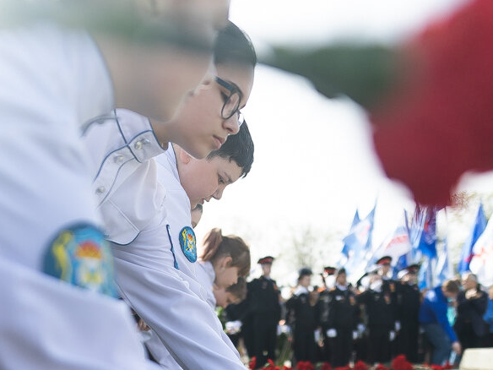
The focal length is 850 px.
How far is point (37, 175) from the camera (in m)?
0.76
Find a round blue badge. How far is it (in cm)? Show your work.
Position in the image: (81, 258)
Edge pixels: (54, 237), (116, 288)
Span in pixels = sqrt((116 - 54)^2 + (288 - 237)^2) = 80 px
True span: about 7.3 cm
Distance from the camera = focal length * true span / span in pixels = 850 * 7.3 / 80 = 77.6 cm
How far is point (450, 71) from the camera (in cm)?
74.4
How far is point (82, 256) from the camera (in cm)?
77.6
